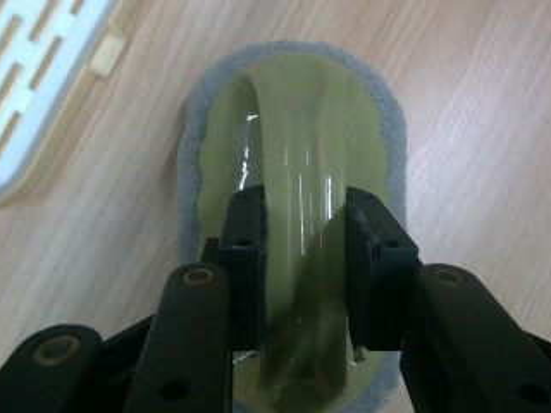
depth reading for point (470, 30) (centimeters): 15
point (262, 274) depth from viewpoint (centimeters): 8
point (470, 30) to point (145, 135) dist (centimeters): 14
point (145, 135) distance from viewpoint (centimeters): 15
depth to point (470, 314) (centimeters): 6
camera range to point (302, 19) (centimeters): 15
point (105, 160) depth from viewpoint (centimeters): 15
